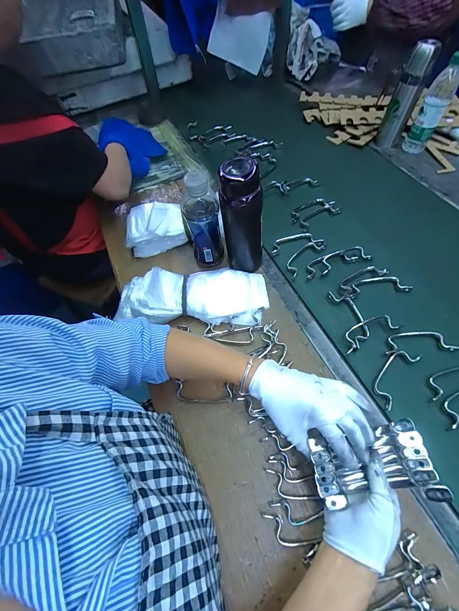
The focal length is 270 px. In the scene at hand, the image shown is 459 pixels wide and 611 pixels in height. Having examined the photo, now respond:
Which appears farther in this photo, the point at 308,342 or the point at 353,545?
the point at 308,342

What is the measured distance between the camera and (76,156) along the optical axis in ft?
1.865

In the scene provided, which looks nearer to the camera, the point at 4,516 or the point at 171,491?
the point at 4,516

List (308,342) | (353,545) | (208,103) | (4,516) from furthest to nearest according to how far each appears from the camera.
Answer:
(208,103) → (308,342) → (353,545) → (4,516)

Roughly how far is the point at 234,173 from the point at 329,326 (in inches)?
13.26

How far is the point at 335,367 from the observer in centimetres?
48.7

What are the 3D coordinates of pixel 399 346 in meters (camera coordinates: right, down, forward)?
(0.313, 0.077, 0.496)

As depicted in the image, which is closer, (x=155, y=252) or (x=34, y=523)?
(x=34, y=523)

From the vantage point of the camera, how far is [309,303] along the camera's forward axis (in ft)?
1.869

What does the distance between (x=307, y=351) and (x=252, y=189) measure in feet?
1.009

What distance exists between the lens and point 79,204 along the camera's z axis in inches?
25.84

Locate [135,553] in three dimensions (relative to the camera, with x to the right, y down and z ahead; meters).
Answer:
(-0.067, 0.177, 0.192)

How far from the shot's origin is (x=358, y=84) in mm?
1126

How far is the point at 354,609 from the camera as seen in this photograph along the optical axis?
275 mm

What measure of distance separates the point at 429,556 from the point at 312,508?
0.492ft

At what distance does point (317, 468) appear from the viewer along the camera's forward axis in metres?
0.326

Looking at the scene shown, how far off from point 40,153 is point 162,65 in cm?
86.4

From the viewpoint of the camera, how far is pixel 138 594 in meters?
0.183

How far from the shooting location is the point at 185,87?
3.578 ft

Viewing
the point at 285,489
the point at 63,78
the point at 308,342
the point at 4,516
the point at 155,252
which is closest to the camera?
the point at 4,516

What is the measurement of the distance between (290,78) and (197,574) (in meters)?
1.504

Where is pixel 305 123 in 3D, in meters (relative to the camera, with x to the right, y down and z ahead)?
(0.265, -0.639, 0.940)

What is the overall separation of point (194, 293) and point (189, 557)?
0.404 m
